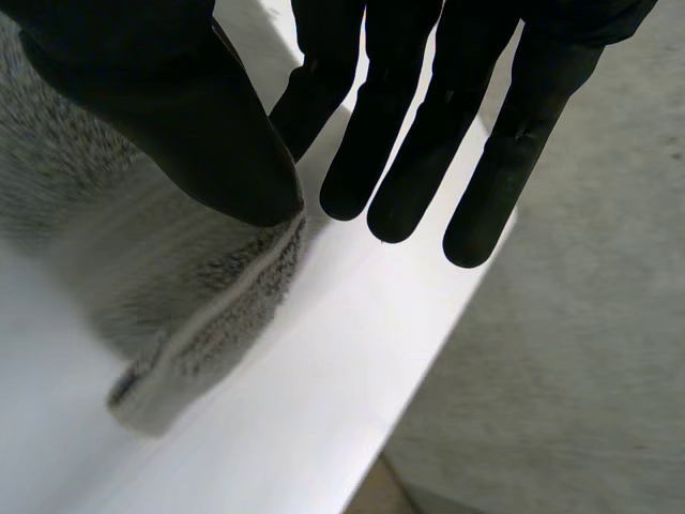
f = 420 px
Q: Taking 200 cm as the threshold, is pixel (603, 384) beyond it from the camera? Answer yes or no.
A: no
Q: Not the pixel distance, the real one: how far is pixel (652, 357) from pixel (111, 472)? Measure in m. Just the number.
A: 0.785
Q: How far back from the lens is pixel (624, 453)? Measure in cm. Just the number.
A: 79.4
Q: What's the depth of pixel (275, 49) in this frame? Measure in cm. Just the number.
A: 35.4
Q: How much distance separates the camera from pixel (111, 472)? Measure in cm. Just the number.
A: 20.5
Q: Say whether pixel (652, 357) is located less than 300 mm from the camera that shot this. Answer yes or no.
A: no
